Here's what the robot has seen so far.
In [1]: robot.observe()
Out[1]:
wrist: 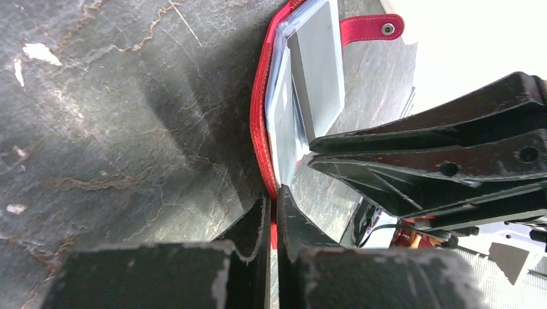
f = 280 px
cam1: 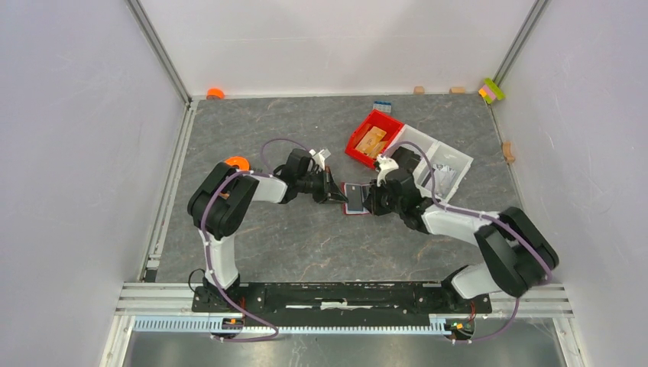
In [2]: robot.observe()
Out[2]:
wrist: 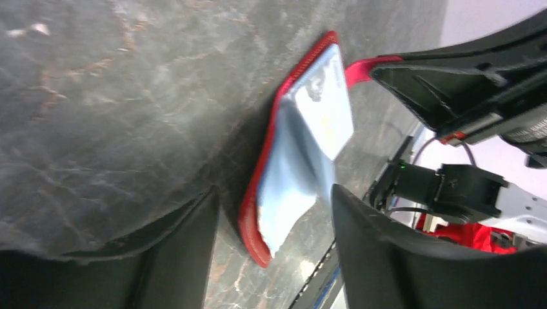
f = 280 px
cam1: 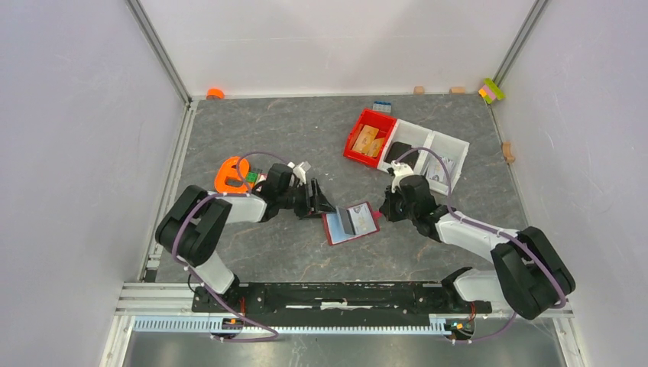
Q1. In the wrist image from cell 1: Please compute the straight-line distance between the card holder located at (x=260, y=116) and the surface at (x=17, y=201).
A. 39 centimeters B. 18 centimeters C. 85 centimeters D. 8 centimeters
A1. D.

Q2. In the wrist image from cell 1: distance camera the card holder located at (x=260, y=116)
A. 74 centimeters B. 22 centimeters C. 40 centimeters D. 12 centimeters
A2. D.

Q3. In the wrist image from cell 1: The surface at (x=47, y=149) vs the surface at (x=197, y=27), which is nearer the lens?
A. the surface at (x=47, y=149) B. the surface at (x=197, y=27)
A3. A.

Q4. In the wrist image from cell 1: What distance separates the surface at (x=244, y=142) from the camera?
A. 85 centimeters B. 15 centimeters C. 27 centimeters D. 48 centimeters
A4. B.

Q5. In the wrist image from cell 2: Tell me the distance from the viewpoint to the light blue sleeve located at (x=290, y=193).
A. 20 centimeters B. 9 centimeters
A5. A.

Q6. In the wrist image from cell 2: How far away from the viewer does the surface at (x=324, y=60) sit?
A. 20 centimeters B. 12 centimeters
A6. A.

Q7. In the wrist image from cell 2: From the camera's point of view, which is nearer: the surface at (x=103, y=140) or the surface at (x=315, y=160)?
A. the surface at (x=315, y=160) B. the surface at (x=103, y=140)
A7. B.

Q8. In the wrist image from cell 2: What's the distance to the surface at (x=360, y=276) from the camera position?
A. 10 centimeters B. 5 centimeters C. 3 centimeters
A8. A.

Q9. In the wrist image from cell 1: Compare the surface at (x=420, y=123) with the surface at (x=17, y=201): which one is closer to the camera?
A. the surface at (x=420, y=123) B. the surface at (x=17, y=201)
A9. B.

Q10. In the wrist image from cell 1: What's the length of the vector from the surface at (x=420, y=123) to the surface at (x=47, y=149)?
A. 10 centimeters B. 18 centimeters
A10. B.

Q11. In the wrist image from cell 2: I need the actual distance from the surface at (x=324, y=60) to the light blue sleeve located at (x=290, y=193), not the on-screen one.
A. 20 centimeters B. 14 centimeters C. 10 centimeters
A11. C.

